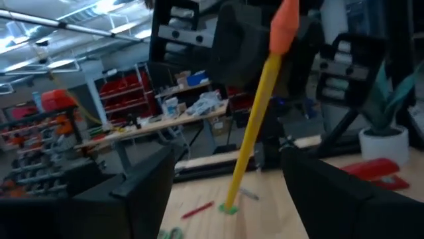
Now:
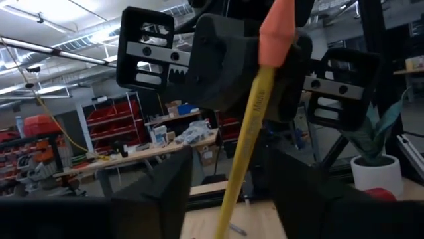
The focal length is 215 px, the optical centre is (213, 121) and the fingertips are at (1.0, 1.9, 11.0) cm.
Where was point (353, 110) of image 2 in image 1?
[358, 89]
